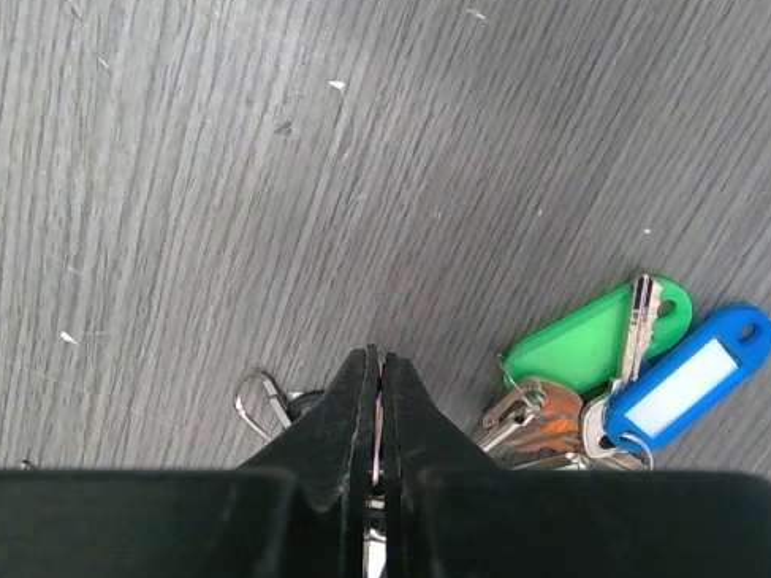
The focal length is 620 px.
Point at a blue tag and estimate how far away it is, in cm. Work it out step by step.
Pixel: (727, 349)
Opposite edges: (613, 443), (767, 316)
Apparent size = √((767 − 613)² + (443 − 316)²) = 200 px
Real size ≈ 4.9 cm
Depth = focal length × real size / apparent size = 620 × 4.9 / 200 = 15.2 cm
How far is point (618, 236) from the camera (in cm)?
14.4
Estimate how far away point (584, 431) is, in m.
0.159
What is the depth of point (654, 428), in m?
0.159
